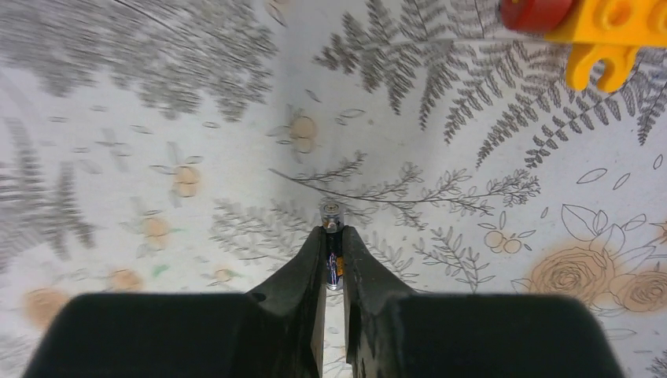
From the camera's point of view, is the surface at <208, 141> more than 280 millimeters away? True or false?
false
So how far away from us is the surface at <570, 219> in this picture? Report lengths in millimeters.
158 millimeters
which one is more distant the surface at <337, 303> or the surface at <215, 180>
the surface at <337, 303>
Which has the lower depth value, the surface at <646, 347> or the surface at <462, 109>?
the surface at <462, 109>
